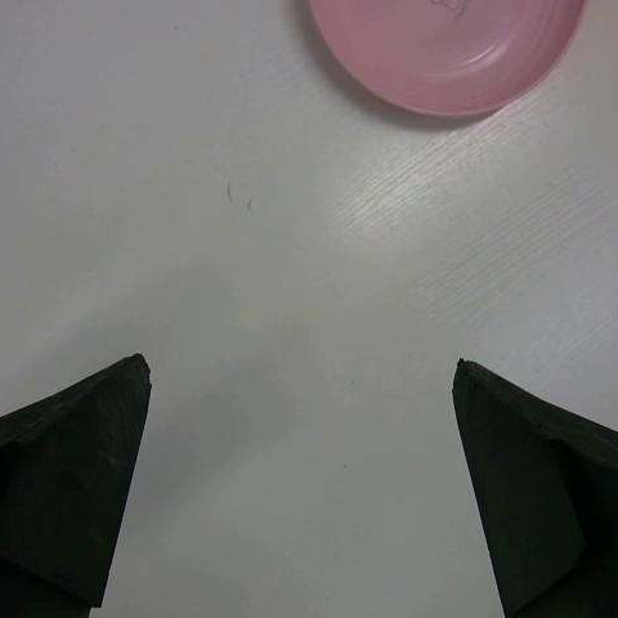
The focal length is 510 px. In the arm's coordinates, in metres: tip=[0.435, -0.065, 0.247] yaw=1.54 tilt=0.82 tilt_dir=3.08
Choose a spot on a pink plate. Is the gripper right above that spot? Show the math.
Pink plate: pixel (433, 57)
Spot straight below the gripper: (306, 318)
Offset right in the picture: about 0.092 m
Offset up in the picture: about 0.188 m
Picture right, in the arm's axes = (cos(yaw), sin(yaw)) = (cos(1.54), sin(1.54)) = (0.031, 1.000)
Picture up, in the arm's axes = (-sin(yaw), cos(yaw)) = (-1.000, 0.031)
Move = offset right * picture right + offset up * picture up = 0.092 * (0.031, 1.000) + 0.188 * (-1.000, 0.031) = (-0.185, 0.098) m
Target = tip + move = (0.435, -0.065) + (-0.185, 0.098) = (0.250, 0.033) m
Length of the move = sqrt((-0.185)^2 + 0.098^2) = 0.209 m
Lined up (within 0.02 m)? 0.209 >= 0.02, so no
